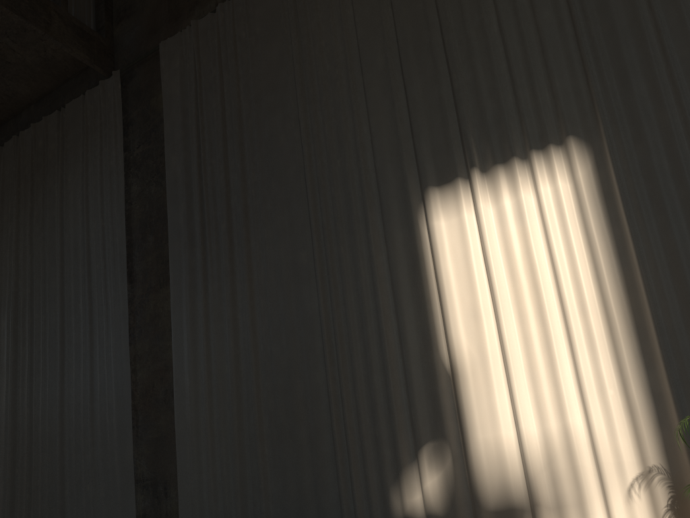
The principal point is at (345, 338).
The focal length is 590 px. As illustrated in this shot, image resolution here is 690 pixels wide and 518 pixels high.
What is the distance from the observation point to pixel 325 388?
723cm

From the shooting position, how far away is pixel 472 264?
6.46m

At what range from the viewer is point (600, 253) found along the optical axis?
5.78 metres

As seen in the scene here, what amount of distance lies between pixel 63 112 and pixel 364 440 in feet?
28.8

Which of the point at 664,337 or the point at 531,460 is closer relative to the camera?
the point at 664,337

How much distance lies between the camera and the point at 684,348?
5.34 m

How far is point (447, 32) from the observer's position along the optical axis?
7.02 m

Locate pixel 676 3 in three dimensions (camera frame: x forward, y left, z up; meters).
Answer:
(5.81, -3.25, 3.29)

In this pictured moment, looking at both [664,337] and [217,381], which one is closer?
[664,337]

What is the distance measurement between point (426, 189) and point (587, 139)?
1756 millimetres

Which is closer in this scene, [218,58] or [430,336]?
[430,336]

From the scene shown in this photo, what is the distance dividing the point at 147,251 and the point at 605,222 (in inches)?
267

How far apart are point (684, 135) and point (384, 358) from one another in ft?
12.1

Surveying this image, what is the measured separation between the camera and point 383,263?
7107 millimetres

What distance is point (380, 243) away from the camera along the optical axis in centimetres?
717

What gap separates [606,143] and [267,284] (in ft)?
14.2

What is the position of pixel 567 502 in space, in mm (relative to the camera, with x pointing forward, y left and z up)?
(5620, -2107, -1552)

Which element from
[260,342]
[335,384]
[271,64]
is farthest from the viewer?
[271,64]

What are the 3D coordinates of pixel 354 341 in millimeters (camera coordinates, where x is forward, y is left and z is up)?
(7065, -117, -29)

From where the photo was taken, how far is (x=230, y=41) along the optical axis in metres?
8.94

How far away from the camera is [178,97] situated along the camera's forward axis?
30.8 ft

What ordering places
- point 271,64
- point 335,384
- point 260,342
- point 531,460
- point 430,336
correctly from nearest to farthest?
point 531,460, point 430,336, point 335,384, point 260,342, point 271,64

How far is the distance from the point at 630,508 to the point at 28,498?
9.01 meters
